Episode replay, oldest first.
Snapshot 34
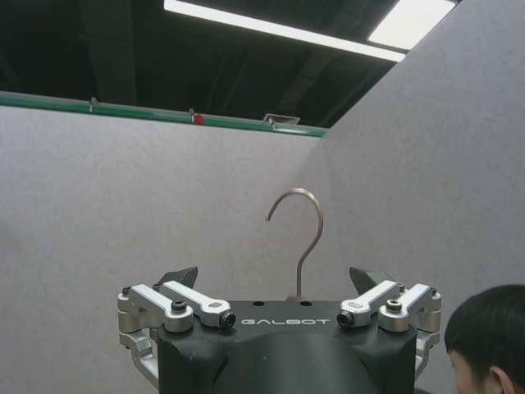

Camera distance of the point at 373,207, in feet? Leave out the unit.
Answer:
5.0
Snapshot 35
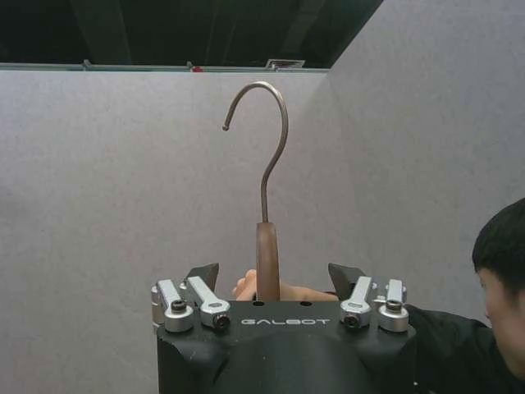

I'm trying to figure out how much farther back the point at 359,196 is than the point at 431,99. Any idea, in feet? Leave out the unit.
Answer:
1.6
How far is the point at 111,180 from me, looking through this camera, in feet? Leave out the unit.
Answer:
4.6
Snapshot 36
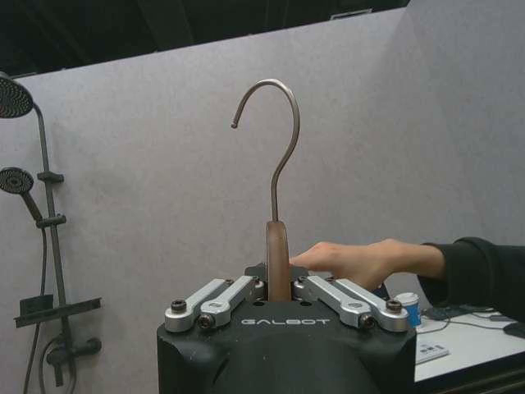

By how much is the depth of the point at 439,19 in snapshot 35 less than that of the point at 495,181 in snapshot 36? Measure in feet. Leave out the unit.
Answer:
0.7
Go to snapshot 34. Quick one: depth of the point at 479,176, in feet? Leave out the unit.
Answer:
3.5
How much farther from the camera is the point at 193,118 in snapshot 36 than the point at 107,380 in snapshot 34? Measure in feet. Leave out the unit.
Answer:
0.8
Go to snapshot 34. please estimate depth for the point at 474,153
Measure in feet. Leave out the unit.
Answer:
3.5
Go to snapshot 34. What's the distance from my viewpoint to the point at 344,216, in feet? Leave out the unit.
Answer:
5.7
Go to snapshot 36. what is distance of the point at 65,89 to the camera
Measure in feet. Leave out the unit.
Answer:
4.8
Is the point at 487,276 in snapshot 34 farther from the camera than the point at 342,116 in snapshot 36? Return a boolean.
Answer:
False
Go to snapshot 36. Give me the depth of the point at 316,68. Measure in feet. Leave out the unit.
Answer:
5.1
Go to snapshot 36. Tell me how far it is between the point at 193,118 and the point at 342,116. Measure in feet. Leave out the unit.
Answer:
2.3
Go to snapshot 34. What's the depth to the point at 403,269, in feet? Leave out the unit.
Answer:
4.5
